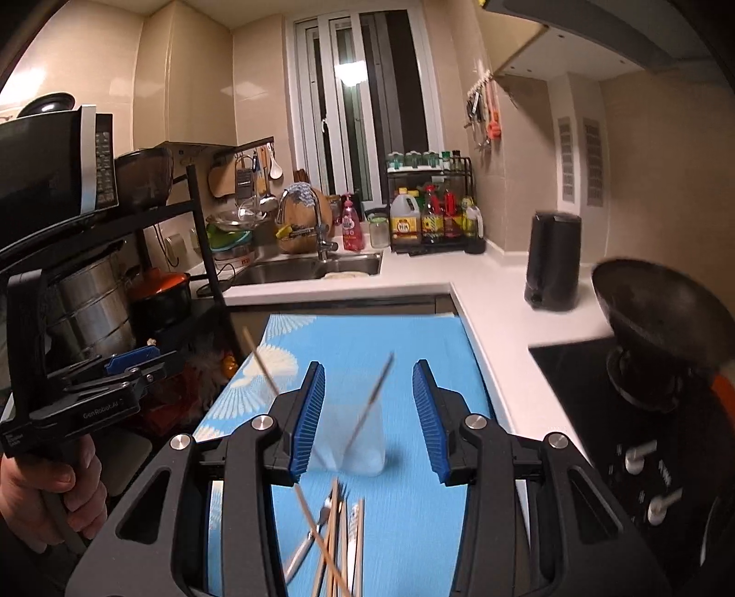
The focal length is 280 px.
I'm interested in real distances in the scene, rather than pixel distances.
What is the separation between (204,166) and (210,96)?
430 millimetres

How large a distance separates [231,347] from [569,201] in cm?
137.3

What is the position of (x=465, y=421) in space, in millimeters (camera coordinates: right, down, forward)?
(29, 37, 76)

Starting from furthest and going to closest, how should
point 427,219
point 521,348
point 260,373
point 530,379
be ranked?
point 427,219 > point 260,373 > point 521,348 > point 530,379

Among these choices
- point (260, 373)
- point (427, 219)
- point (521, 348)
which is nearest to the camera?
point (521, 348)

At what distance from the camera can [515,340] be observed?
0.54m

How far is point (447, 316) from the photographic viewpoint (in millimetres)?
742

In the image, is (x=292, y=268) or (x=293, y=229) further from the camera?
(x=292, y=268)

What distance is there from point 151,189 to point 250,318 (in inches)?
23.46

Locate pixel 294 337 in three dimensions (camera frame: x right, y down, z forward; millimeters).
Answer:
(-191, 102, 722)

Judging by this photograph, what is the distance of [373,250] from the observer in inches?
52.98

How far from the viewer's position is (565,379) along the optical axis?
0.40 m

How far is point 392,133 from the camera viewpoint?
1288 millimetres

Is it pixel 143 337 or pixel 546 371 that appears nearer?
pixel 546 371

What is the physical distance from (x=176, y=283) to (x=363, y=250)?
0.87 meters

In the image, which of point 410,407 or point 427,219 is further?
point 427,219

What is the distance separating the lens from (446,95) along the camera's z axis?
1.10m

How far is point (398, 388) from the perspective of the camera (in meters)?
0.52

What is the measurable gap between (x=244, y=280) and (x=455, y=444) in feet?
4.43

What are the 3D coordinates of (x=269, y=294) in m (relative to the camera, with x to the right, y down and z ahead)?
(-0.343, -0.016, 0.949)

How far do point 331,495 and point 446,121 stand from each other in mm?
1494

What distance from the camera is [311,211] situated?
47.95 inches

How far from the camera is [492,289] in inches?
30.82
